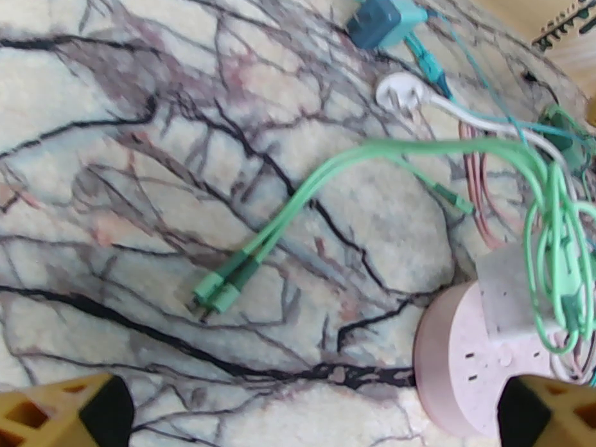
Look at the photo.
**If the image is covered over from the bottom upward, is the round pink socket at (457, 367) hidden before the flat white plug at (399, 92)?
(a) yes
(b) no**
(a)

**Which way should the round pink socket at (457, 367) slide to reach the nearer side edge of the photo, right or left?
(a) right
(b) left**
(a)

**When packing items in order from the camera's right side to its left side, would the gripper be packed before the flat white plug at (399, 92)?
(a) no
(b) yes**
(a)

